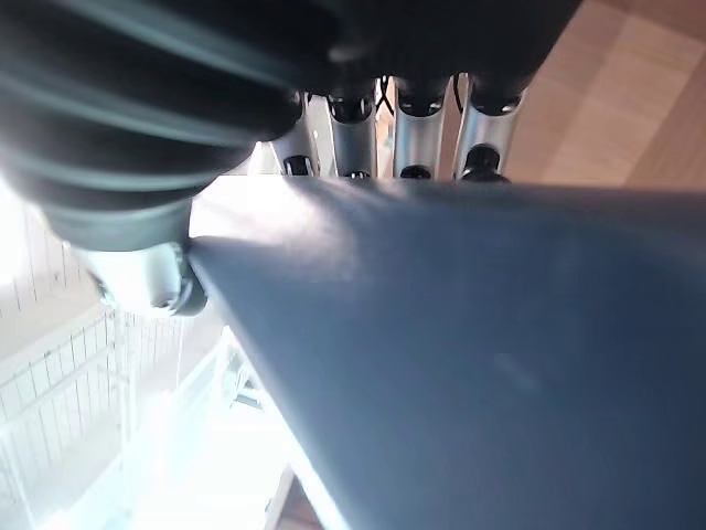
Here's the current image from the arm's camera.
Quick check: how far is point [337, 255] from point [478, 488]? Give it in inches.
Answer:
~2.1 inches
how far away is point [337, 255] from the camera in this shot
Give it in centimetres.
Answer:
The depth is 8.4 centimetres.
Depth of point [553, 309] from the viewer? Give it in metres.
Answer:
0.061 metres or so.
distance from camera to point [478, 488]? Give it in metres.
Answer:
Somewhere near 0.047 metres.
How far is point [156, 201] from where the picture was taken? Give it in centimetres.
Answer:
Depth: 7.7 centimetres.
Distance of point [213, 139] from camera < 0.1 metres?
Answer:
yes
